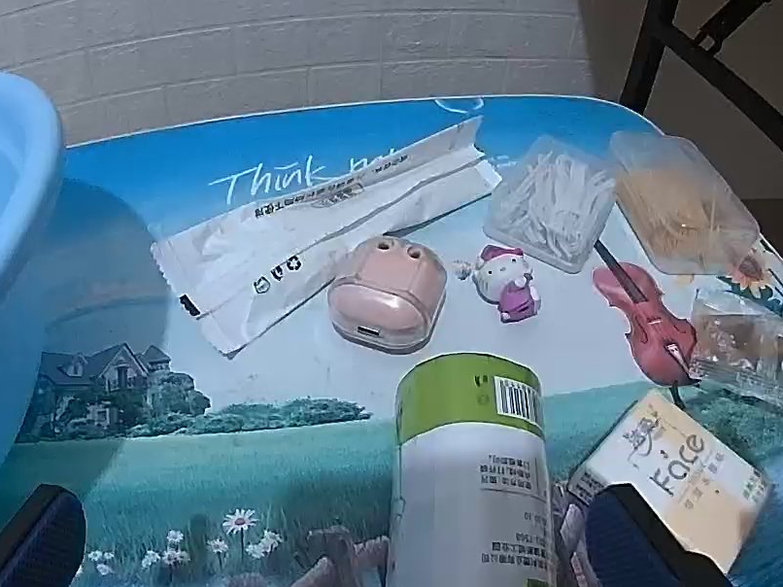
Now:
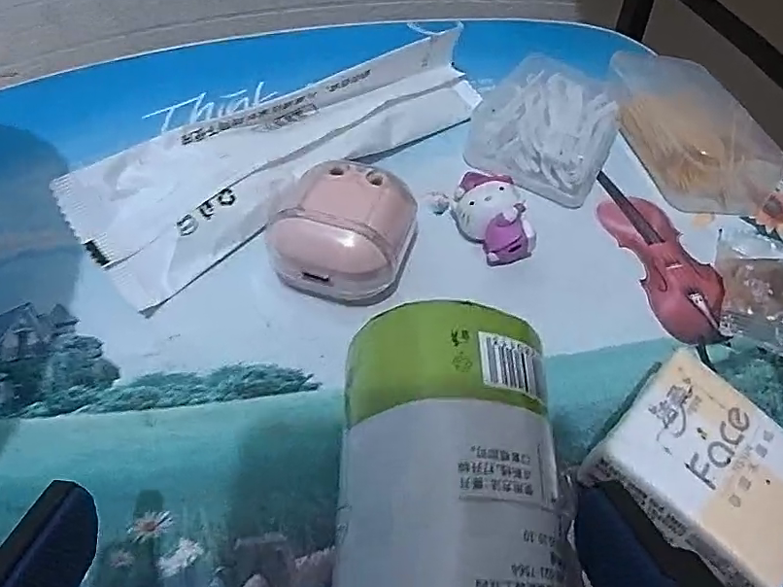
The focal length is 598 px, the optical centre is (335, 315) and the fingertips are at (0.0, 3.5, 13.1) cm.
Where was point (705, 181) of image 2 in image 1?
[686, 247]
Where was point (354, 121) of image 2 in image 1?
[394, 200]
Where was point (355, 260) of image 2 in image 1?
[399, 319]
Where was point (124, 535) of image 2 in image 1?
[219, 529]
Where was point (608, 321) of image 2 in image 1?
[597, 366]
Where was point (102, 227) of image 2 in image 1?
[193, 285]
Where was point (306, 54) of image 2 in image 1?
[346, 129]
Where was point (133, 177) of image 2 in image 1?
[216, 244]
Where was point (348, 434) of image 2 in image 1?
[399, 451]
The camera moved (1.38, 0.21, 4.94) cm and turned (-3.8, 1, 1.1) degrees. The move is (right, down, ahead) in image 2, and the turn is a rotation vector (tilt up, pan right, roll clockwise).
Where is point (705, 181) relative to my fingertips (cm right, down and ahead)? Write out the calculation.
In image 1: (686, 247)
Lens distortion: too large to triangulate
Depth: about 22.0 cm
Right of the camera: about 16.2 cm
Down from the camera: about -5.9 cm
From the fingertips = (right, down, depth) - fingertips = (16.2, -5.9, 22.0) - (0.0, 3.5, 13.1) = (16.2, -9.4, 8.9) cm
Between the fingers? no
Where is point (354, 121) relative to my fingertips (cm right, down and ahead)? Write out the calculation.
In image 1: (394, 200)
Lens distortion: too large to triangulate
Depth: about 22.1 cm
Right of the camera: about 0.7 cm
Down from the camera: about -7.4 cm
From the fingertips = (right, down, depth) - fingertips = (0.7, -7.4, 22.1) - (0.0, 3.5, 13.1) = (0.7, -10.9, 9.0) cm
Between the fingers? no
